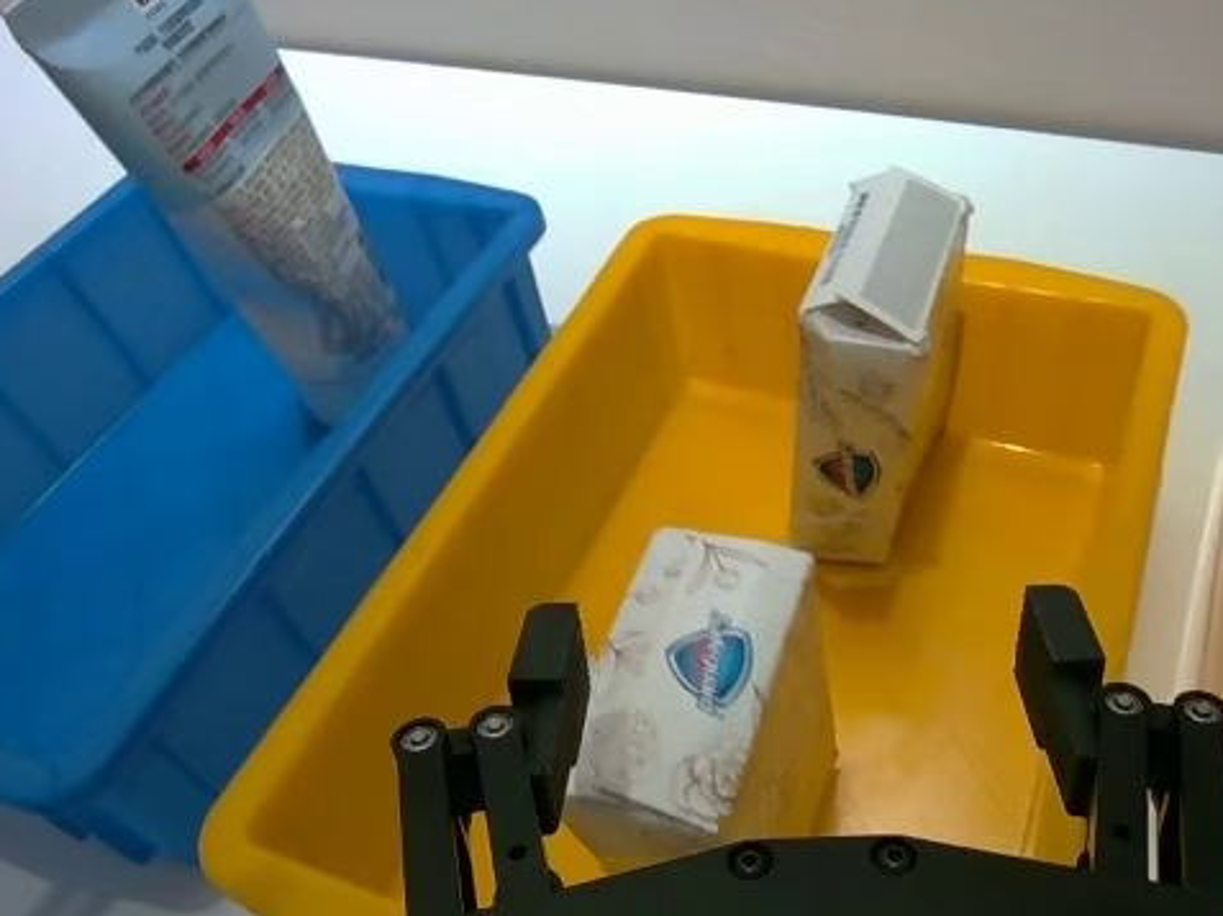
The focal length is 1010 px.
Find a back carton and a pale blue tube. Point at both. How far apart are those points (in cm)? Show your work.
Back carton: pixel (880, 375), depth ≈ 25.1 cm
Pale blue tube: pixel (221, 121), depth ≈ 25.9 cm
Gap in the image plane ≈ 18.2 cm
Depth gap = 25.9 − 25.1 = 0.8 cm
Distance = √(gap in the image plane² + depth gap²) = √(18.2² + 0.8²) = 18.2 cm
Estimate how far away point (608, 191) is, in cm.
47.1
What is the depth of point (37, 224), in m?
0.493
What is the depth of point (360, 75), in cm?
55.2
